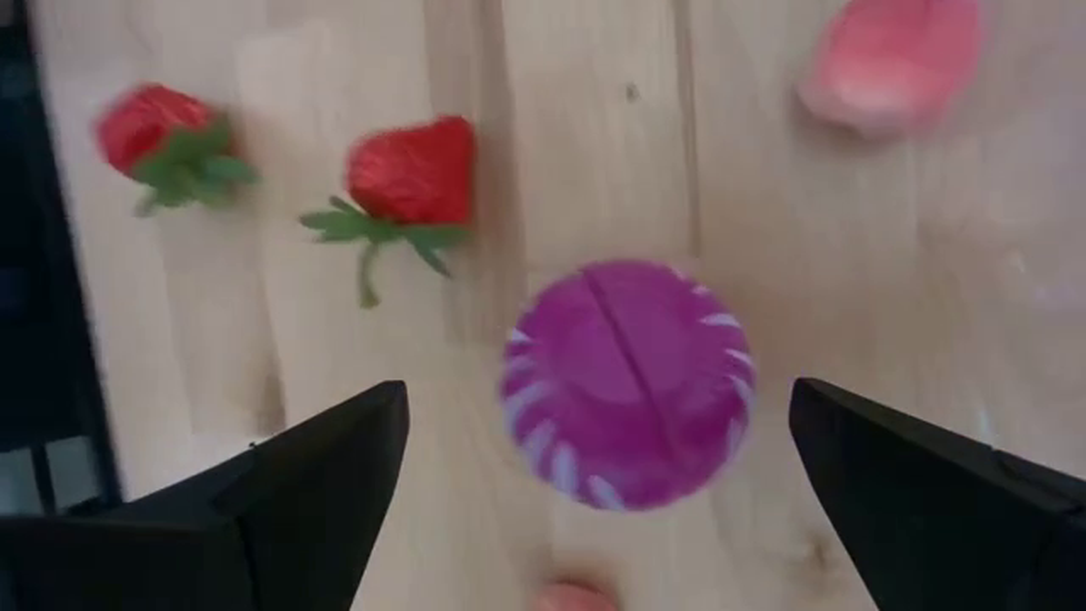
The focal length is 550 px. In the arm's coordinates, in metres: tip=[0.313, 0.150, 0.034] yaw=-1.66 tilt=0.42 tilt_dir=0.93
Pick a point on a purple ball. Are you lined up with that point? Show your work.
Purple ball: at (628, 382)
Going straight down, the gripper lands at: (598, 401)
Offset right in the image ≈ 0.008 m
Offset up in the image ≈ 0.006 m
Image right, in the arm's axes = (cos(yaw), sin(yaw)) = (cos(-1.66), sin(-1.66)) = (-0.089, -0.996)
Image up, in the arm's axes = (-sin(yaw), cos(yaw)) = (0.996, -0.089)
Move = offset right × image right + offset up × image up = 0.008 × (-0.089, -0.996) + 0.006 × (0.996, -0.089) = (0.005, -0.009) m
Target = tip + move = (0.313, 0.150) + (0.005, -0.009) = (0.318, 0.141) m
Distance to move = √(0.005² + (-0.009)²) = 0.010 m
Lined up (within 0.02 m)? 0.010 < 0.02, so yes
